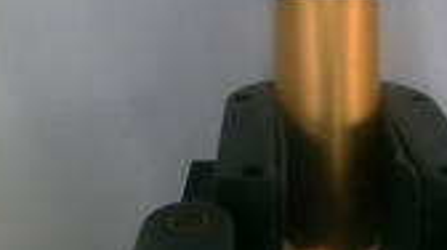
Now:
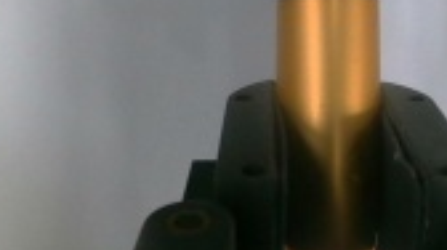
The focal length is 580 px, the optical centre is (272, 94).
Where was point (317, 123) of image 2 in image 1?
moved
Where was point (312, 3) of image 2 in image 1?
moved
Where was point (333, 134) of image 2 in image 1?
moved
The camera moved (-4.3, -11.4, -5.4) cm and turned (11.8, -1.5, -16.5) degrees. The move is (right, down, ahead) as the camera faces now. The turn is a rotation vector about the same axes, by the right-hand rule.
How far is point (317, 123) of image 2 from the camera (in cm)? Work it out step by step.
Same point in image 1: it moved, so can't triangulate
Depth: about 7.8 cm
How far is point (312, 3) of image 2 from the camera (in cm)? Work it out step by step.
Same point in image 1: it moved, so can't triangulate
Depth: about 7.5 cm
